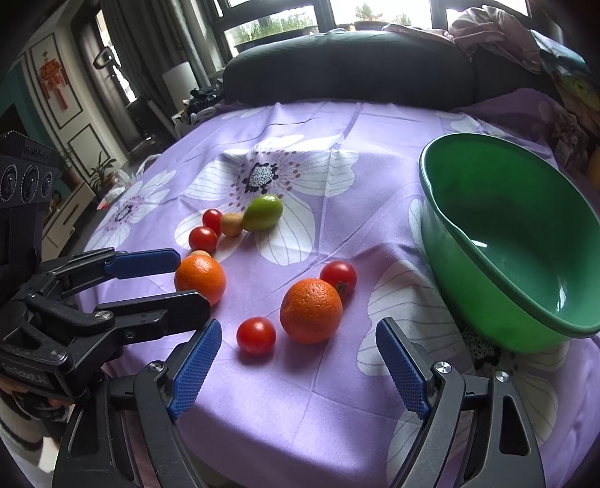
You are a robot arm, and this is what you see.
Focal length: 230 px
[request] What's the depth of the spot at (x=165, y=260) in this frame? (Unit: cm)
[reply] 15.3 centimeters
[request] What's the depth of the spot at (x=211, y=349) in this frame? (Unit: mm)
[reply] 99 millimeters
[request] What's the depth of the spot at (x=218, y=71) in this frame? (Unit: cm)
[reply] 97.2 centimeters
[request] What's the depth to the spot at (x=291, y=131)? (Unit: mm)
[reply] 375 millimeters
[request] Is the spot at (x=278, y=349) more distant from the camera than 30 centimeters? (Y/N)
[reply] N
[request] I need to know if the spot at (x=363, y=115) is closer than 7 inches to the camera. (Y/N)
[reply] N
